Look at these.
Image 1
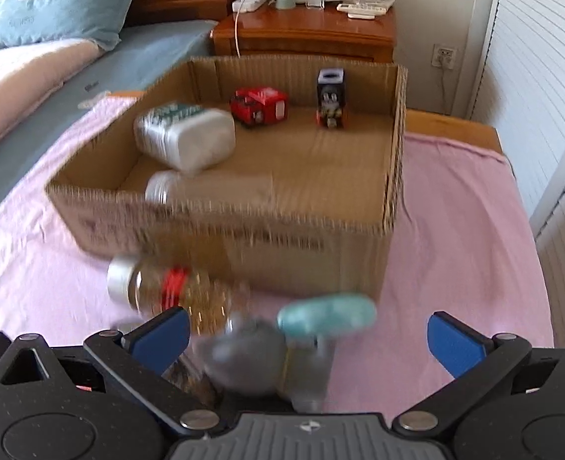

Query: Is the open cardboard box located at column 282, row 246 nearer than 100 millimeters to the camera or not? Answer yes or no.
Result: No.
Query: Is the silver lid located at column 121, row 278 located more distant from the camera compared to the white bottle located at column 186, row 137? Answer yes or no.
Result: No.
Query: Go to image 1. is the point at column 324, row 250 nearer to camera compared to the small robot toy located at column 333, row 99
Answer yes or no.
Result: Yes.
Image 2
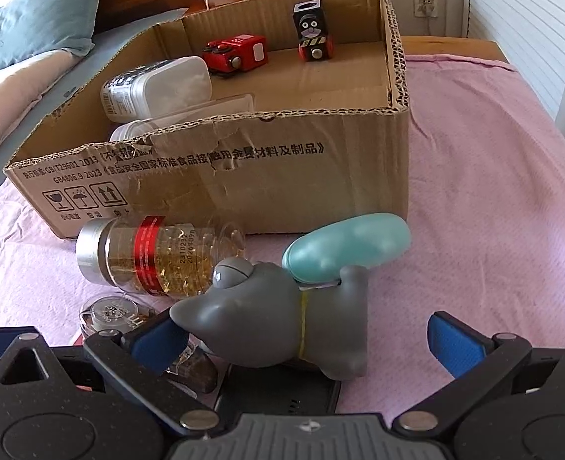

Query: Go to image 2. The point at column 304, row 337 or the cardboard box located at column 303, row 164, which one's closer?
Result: point at column 304, row 337
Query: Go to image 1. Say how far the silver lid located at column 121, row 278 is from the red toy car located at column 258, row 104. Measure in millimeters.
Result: 222
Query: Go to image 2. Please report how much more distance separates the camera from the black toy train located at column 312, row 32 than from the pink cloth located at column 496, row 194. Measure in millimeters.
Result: 97
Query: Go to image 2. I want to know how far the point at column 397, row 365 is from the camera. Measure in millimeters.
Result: 149
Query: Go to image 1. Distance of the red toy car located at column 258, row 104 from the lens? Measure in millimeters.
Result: 360
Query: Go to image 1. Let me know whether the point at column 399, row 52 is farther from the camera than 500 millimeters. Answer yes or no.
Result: Yes.
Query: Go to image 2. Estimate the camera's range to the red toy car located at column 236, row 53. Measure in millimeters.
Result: 312
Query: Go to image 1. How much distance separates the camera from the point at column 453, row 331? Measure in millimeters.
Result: 104
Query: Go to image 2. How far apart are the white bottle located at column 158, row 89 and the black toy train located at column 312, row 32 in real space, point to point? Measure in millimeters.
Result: 143
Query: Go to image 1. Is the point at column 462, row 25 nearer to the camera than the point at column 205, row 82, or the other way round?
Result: point at column 205, row 82
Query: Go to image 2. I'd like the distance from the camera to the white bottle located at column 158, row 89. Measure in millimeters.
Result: 244
